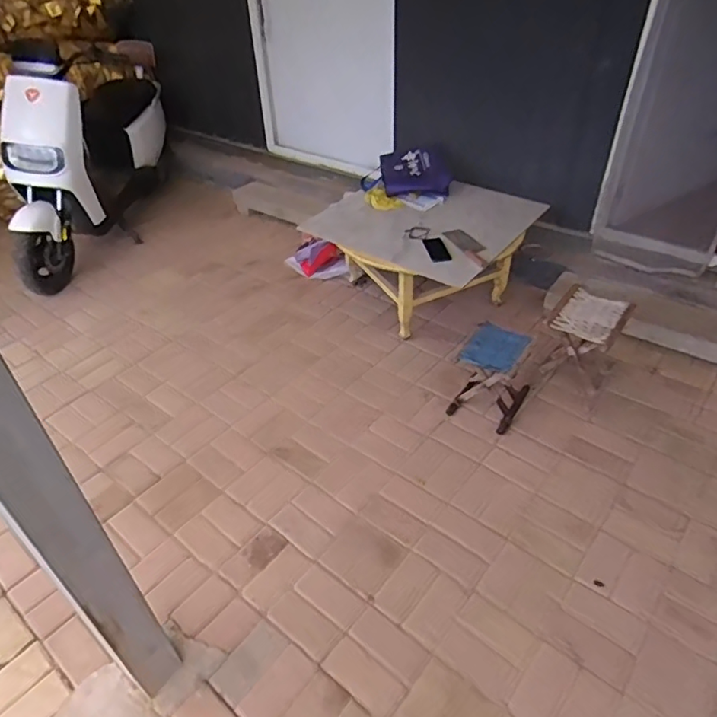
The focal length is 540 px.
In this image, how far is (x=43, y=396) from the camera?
188.3 cm

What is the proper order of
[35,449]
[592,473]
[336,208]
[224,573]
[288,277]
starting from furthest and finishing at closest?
[288,277]
[336,208]
[592,473]
[224,573]
[35,449]

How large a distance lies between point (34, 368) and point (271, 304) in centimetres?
92.6

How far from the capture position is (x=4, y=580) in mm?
1410

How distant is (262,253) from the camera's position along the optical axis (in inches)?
99.71

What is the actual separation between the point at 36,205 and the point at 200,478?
4.489 ft

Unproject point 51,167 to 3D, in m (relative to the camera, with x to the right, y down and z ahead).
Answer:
(-1.220, -0.760, 2.140)

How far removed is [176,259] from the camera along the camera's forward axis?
2614 mm

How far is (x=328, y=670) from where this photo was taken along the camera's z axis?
1261mm

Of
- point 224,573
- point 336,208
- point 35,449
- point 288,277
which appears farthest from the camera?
point 288,277

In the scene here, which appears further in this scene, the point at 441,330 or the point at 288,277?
the point at 288,277

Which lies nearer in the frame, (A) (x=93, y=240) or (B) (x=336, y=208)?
(B) (x=336, y=208)

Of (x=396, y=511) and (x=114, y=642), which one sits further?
(x=396, y=511)

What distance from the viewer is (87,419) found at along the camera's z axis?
1839 mm

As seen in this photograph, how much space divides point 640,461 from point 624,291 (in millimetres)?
778

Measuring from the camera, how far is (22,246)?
2209 mm

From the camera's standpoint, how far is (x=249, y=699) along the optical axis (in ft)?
3.994

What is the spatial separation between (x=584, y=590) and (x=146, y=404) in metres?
1.492

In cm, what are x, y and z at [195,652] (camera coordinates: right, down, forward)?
(-39.2, 70.6, 128.6)

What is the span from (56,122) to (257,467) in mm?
1557

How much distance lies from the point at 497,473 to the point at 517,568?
0.305m

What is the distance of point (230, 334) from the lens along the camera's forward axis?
2.179m

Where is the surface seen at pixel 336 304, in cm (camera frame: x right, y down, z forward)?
(-9.7, -23.5, 232.3)
